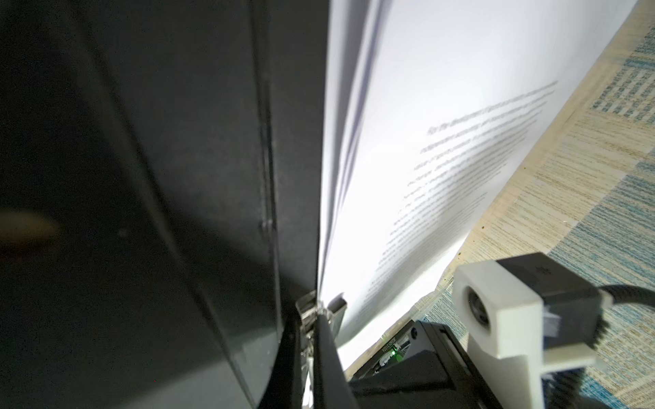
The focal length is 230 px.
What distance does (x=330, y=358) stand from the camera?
72mm

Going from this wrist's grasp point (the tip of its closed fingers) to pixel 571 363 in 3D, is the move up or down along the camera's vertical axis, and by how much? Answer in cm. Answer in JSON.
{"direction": "down", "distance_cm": 2.1}

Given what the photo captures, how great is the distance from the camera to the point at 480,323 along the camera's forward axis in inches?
4.68

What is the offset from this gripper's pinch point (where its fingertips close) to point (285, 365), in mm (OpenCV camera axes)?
(-9, -3, -24)

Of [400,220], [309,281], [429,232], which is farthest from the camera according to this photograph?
[429,232]

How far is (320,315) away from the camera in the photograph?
93 millimetres

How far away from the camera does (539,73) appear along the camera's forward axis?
111mm

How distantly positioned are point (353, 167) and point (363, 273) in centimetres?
7.3

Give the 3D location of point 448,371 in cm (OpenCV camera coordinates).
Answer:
(8.4, 10.3, 14.5)

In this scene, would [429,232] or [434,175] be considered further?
[429,232]

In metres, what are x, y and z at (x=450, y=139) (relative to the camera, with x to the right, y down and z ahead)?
(0.055, -0.022, 0.093)

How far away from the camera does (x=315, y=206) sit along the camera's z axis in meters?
0.070

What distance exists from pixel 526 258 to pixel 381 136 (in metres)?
0.117

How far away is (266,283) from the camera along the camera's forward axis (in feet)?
0.253

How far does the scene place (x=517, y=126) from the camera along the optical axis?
0.143 metres

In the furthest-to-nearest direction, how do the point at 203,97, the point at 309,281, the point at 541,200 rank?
the point at 541,200 → the point at 309,281 → the point at 203,97

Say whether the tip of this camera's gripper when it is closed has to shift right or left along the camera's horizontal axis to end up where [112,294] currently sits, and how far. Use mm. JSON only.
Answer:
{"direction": "left", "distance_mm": 42}

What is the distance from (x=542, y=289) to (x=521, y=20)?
103 mm

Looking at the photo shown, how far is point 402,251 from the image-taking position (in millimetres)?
148

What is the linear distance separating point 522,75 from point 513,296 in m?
0.092

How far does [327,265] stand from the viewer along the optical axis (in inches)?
3.70

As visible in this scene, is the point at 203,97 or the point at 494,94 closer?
the point at 203,97

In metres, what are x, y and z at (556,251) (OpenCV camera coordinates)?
(0.507, 0.105, 0.482)

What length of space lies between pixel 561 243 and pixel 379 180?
0.635 metres

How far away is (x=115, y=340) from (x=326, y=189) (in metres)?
0.063

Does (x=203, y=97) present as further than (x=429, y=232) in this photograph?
No

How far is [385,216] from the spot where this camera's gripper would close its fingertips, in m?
0.054
